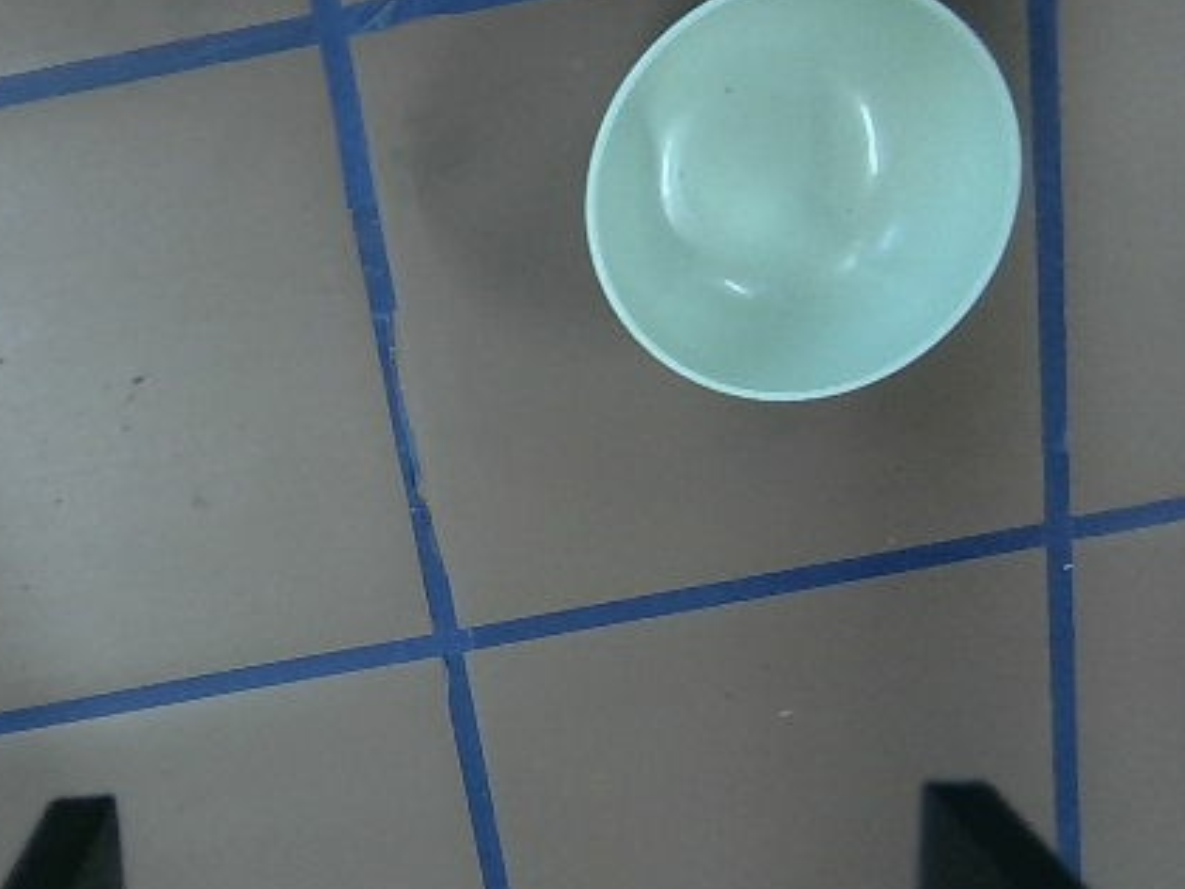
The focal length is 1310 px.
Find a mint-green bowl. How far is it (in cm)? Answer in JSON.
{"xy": [805, 182], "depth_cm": 45.5}
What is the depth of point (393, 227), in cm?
46.6
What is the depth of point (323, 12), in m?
0.442
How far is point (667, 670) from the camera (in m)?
0.525
